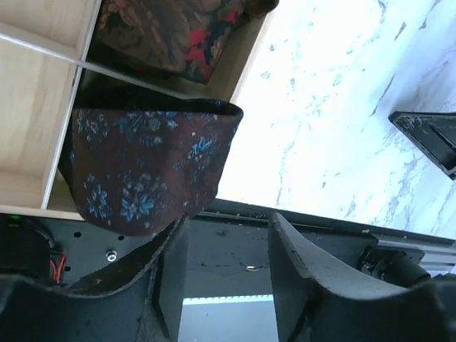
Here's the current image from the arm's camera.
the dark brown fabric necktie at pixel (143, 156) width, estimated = 11.0 centimeters
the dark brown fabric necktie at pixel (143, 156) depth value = 17.9 centimeters
